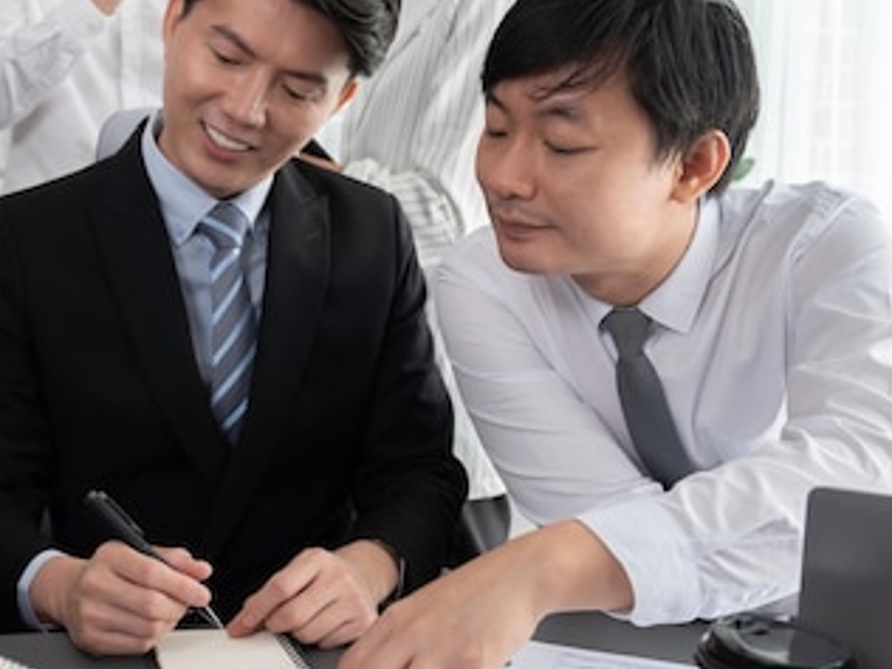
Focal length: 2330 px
From the viewpoint of this photo, the black pen near <136, 540> is 1.67 m away.
The camera is separated from the man in white shirt near <715, 340> by 1.87 m.
In camera coordinates, the coffee cup lid has a depth of 1.34 m.
The scene depth at the spot at pixel <9, 255> is 1.94 m.
Looking through the camera, the spot at pixel <43, 422> is about 1.94 m away.
The z-distance from the camera to the spot at pixel <238, 280> is 1.95 m.
The camera sees the spot at pixel <856, 354> at a depth of 1.74 m.
